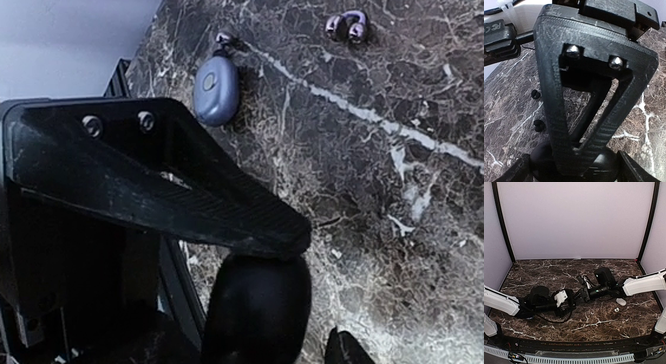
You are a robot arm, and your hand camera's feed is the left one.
Looking through the camera, point (415, 319) is about 19cm away.
Weighing point (42, 295) against the blue-grey oval case at (217, 90) for camera distance, the nearer is point (42, 295).
Point (185, 263) sits 36cm from the camera.
Taking depth into account, the blue-grey oval case at (217, 90) and point (73, 308) are 23cm apart.
The z-distance from the camera to point (73, 308) is 14cm.
